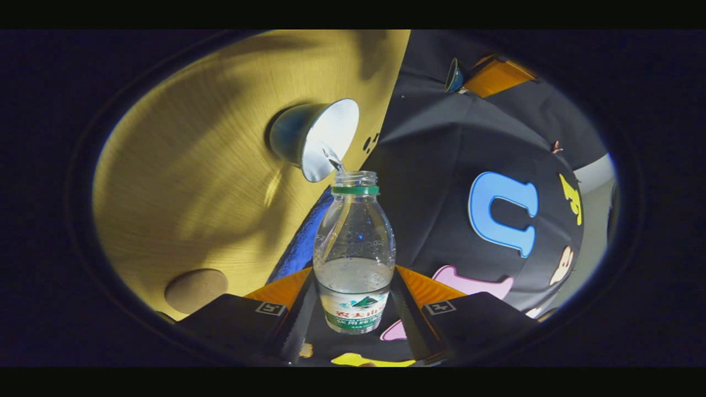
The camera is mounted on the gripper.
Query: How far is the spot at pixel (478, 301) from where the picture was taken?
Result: Approximately 0.069 m.
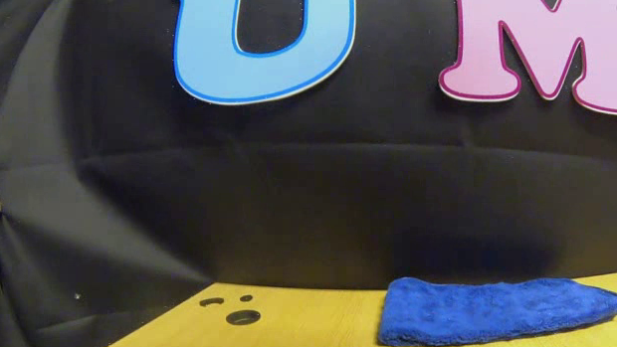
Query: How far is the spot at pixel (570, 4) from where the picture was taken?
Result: Approximately 0.282 m.
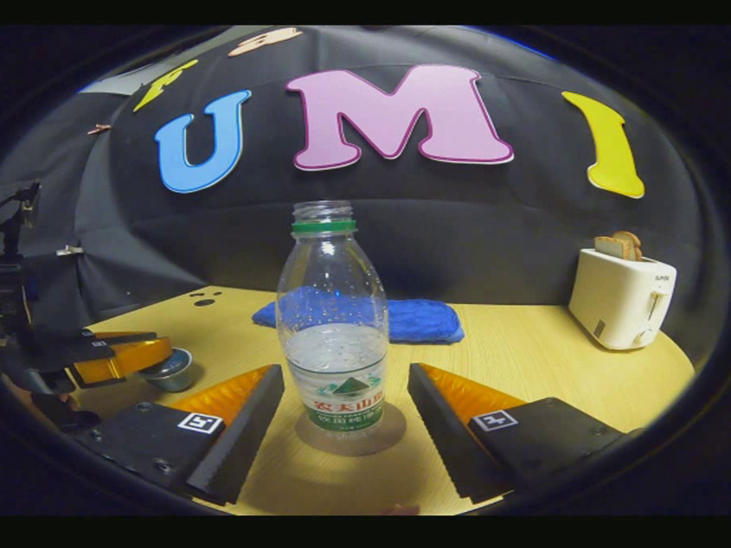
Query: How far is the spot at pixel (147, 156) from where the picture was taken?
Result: Approximately 0.475 m.
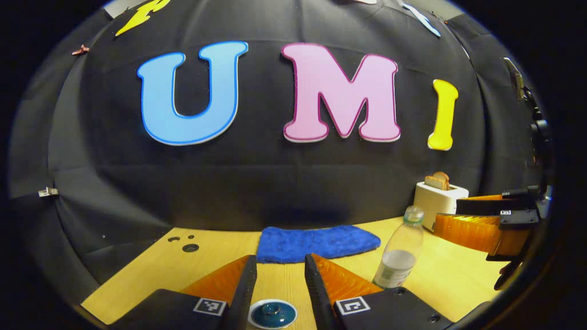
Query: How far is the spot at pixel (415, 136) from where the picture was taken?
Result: Approximately 0.468 m.
